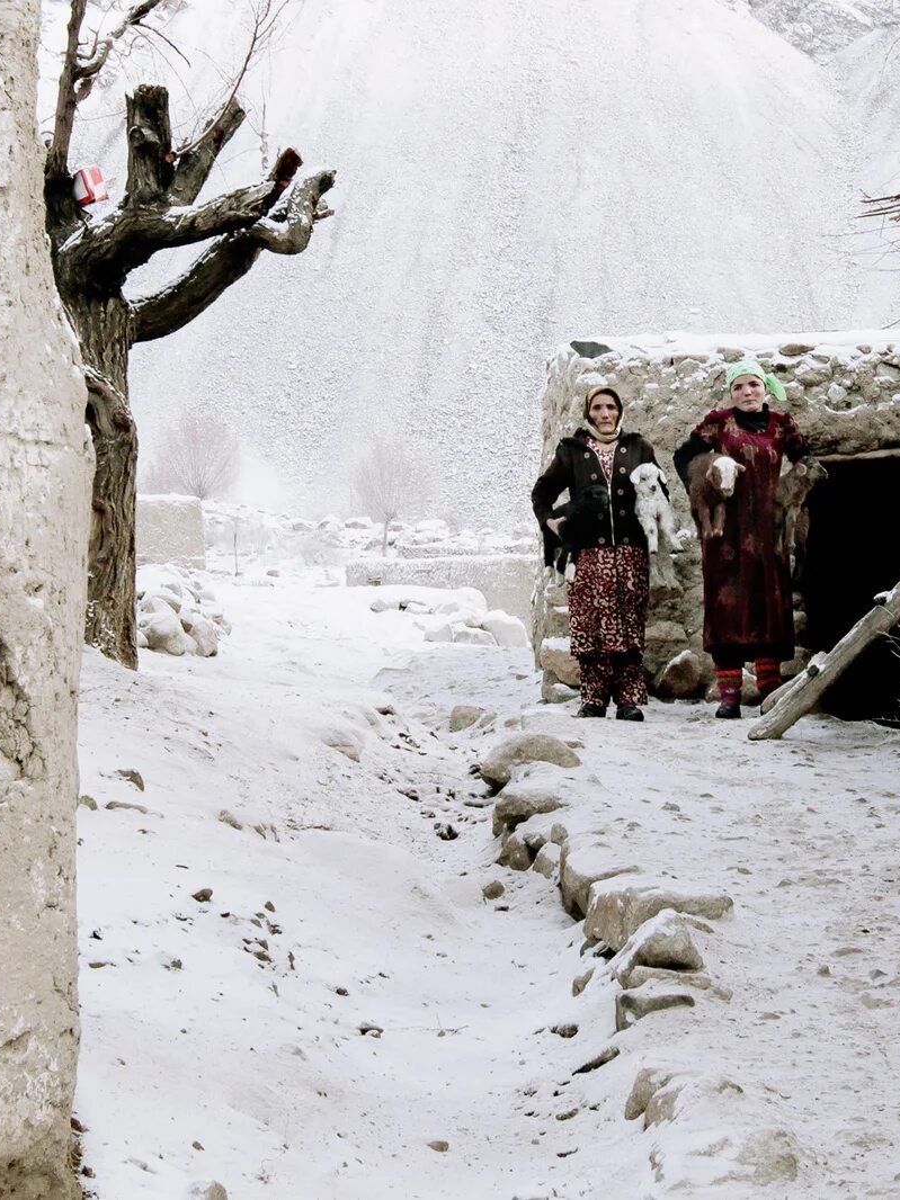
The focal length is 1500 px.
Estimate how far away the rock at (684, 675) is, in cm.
790.2
